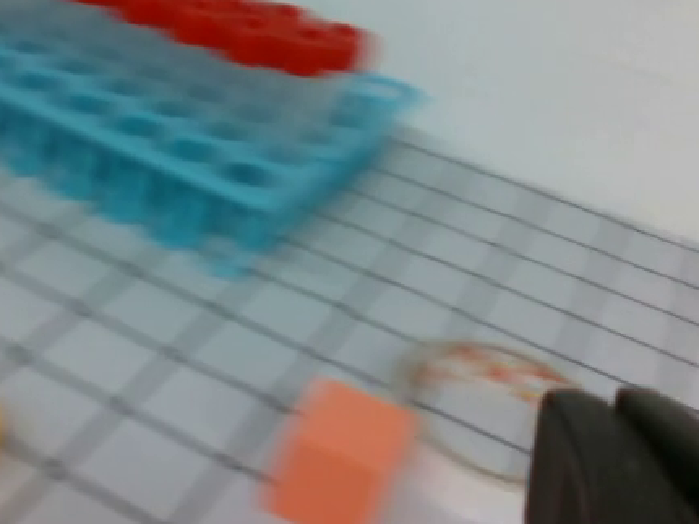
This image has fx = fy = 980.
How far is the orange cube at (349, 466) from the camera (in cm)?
29.7
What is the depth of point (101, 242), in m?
0.436
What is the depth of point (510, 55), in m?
0.549
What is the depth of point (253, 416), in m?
0.357
